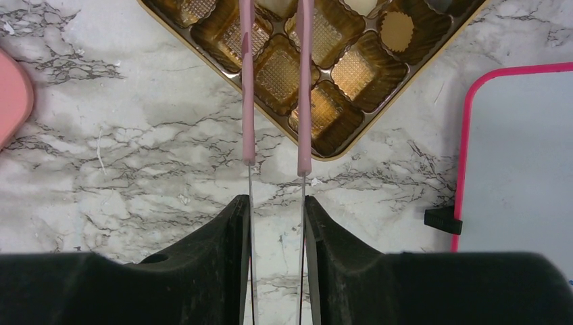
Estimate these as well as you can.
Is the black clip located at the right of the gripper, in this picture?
yes
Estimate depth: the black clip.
Roughly 26.0 centimetres.
